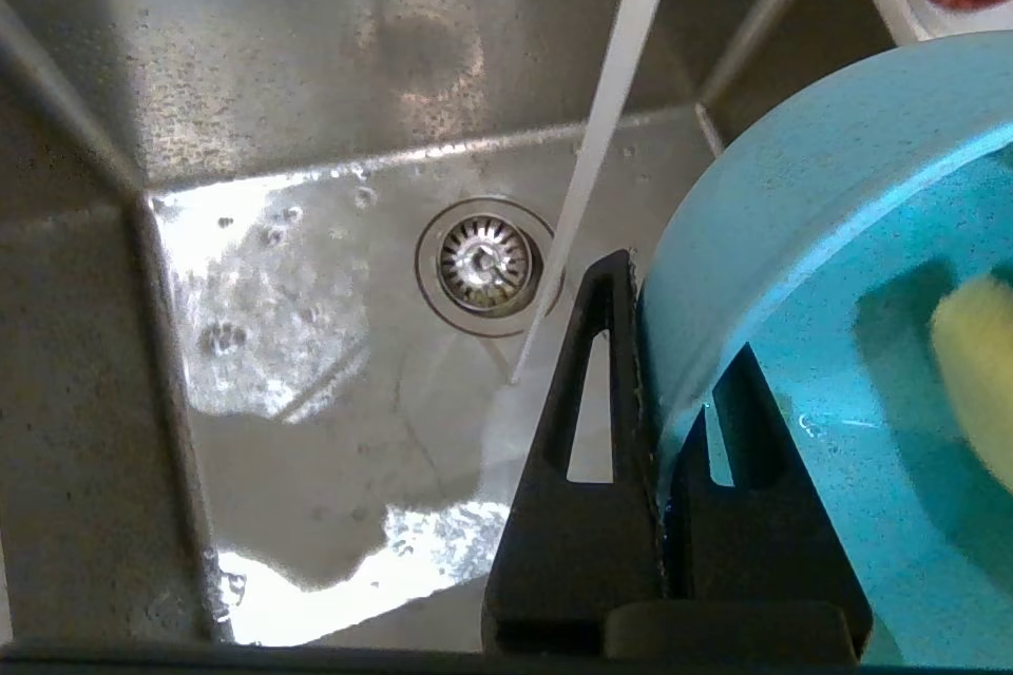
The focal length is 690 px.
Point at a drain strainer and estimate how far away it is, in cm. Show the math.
Pixel: (485, 238)
Edge pixels: (462, 330), (495, 198)
Apparent size = √((495 − 462)² + (330 − 198)²) = 136 px
Real size ≈ 11.1 cm
Depth = focal length × real size / apparent size = 690 × 11.1 / 136 = 56.3 cm
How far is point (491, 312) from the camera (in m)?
0.524
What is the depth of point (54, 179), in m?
0.357
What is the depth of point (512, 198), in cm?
55.3
